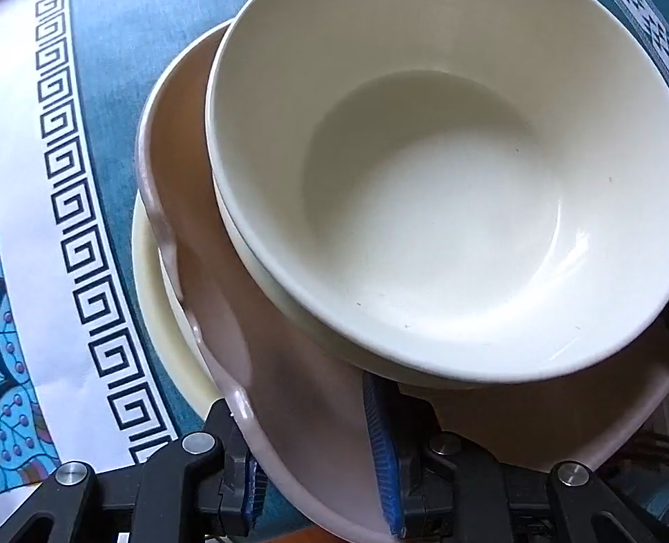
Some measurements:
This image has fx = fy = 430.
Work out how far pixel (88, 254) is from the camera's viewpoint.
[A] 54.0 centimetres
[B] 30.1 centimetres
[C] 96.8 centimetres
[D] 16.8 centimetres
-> D
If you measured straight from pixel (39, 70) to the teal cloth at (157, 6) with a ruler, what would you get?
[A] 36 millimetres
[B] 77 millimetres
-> B
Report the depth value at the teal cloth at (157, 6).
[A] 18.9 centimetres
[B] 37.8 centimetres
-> A
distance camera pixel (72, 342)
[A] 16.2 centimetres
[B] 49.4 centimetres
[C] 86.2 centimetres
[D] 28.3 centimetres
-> A
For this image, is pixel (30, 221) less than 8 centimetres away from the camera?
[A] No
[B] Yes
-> A
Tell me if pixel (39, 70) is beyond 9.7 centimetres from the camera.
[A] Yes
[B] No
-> A
